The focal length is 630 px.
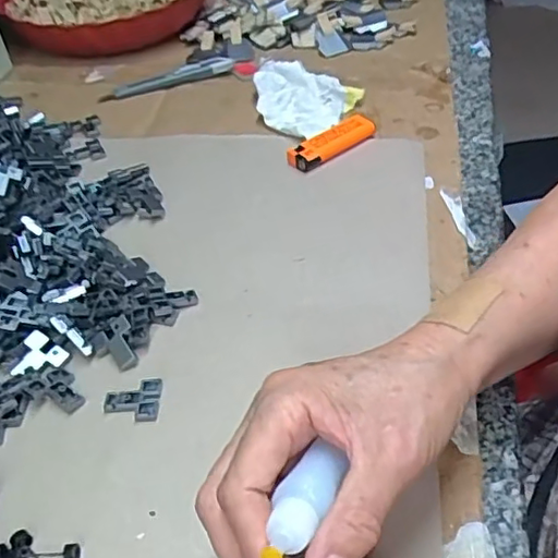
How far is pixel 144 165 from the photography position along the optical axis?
52.8cm

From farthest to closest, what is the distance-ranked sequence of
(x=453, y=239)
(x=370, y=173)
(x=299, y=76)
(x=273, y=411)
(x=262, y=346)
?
(x=299, y=76), (x=370, y=173), (x=453, y=239), (x=262, y=346), (x=273, y=411)

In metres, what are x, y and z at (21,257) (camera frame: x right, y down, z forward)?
(-0.171, -0.014, 0.441)

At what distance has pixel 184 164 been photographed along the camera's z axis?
1.743 ft

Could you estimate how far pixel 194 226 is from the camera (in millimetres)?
481

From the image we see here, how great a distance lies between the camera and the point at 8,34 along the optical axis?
26.69 inches

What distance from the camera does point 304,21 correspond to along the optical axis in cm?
69.9

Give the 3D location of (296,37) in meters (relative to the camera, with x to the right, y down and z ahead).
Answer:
(0.021, -0.258, 0.695)

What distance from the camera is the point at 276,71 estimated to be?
59.6cm

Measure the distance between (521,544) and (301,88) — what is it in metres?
0.42

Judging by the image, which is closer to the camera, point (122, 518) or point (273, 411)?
point (273, 411)

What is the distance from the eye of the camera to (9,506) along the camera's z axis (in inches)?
12.64

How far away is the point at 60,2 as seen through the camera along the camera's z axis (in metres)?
0.74

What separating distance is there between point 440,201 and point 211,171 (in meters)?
0.18

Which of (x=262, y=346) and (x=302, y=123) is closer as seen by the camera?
(x=262, y=346)

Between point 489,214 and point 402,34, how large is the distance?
1.008ft

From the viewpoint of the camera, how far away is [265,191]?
0.50m

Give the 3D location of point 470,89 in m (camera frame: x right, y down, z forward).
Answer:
(0.187, -0.184, 0.615)

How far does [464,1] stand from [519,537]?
0.68 metres

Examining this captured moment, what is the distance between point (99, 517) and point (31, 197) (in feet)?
0.89

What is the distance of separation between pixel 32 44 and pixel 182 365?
473 millimetres

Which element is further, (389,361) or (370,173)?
(370,173)

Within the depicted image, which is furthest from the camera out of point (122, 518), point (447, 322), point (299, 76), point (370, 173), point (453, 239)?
point (299, 76)
